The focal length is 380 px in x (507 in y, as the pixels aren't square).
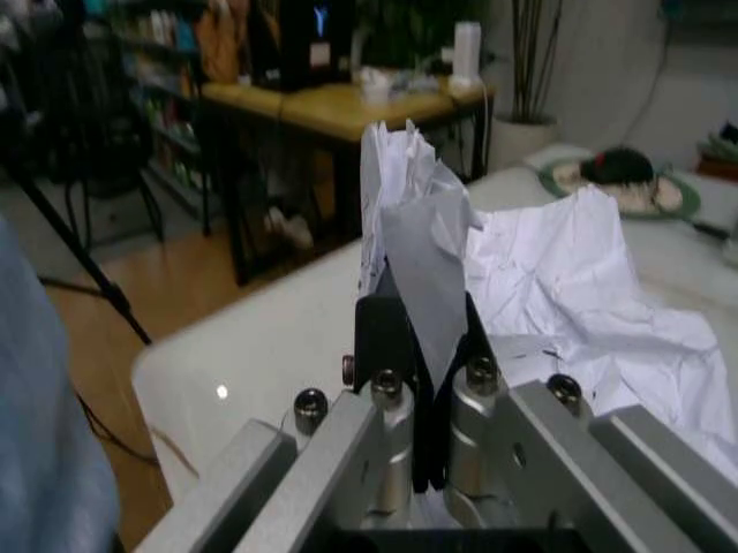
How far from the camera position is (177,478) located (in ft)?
0.807

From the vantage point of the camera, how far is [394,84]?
4.600ft

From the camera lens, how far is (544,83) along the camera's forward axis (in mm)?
2191

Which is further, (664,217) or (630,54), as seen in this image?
(630,54)

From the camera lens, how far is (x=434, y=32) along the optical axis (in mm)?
2179

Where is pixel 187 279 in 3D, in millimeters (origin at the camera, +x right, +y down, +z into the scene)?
(-965, -4, 2006)

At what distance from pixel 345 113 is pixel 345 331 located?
899 millimetres

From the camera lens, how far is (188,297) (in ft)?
6.171

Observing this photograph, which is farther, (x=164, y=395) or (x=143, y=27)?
(x=143, y=27)

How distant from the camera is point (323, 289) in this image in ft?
1.304

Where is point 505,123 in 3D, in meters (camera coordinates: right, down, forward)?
(0.763, -0.644, 2.044)

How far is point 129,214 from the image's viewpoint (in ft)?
8.779

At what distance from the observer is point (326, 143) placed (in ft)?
3.678

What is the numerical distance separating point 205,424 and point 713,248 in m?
0.556

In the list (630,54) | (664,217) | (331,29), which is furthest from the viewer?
(630,54)

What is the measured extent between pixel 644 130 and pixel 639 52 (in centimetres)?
29.8

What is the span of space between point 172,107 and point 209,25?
4.383 feet

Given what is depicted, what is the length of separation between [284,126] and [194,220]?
1.590 m

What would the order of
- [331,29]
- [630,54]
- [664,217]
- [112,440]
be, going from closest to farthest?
[664,217], [112,440], [331,29], [630,54]

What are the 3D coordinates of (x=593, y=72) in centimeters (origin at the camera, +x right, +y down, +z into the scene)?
(126.6, -87.3, 207.0)

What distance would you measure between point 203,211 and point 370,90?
66.14 inches

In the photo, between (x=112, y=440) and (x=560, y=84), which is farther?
(x=560, y=84)

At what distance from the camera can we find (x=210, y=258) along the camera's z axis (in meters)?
2.169
